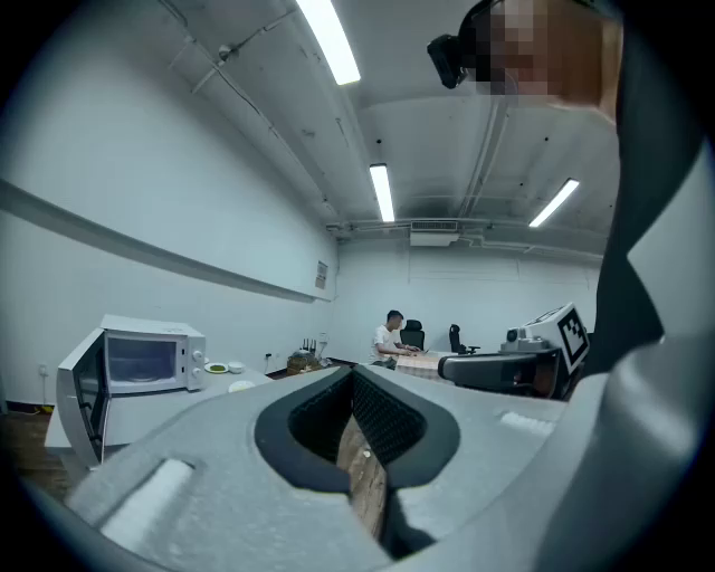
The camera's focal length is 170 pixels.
the depth at point (492, 179)? Answer in a sentence. Answer: Relative to the camera, point (492, 179) sits at a depth of 6.7 ft.
Quick one: depth of point (493, 295)? Answer in a sentence. Answer: The camera is separated from point (493, 295) by 10.3 ft.
What's the depth of point (276, 190) in this frame? Answer in a sentence. Answer: The camera sees point (276, 190) at a depth of 7.1 ft.
Depth estimate for point (353, 259), please. Answer in a sentence. Answer: The depth at point (353, 259) is 13.9 ft.
Tell me if point (435, 216) is farther away than point (342, 183). Answer: yes
distance from camera to point (295, 268)? Answer in a sentence. Answer: Along the camera's viewing axis, point (295, 268) is 9.0 ft out.
